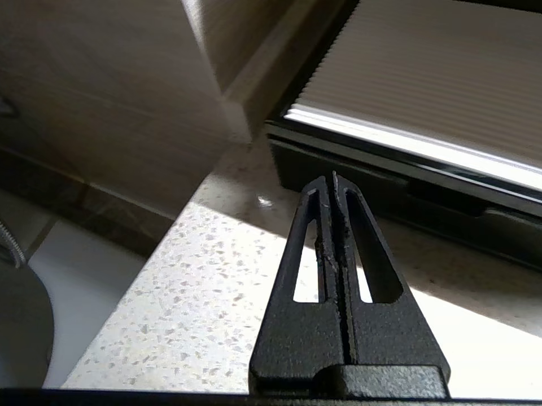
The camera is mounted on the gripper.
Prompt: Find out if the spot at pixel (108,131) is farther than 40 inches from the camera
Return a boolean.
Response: false

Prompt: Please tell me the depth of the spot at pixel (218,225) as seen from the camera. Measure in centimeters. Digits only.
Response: 26.1

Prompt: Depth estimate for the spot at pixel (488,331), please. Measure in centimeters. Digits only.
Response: 19.6

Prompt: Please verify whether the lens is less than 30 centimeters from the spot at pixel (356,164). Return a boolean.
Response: true

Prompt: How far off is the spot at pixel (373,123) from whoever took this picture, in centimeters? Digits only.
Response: 20.0

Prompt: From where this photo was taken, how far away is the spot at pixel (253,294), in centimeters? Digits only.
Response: 23.0

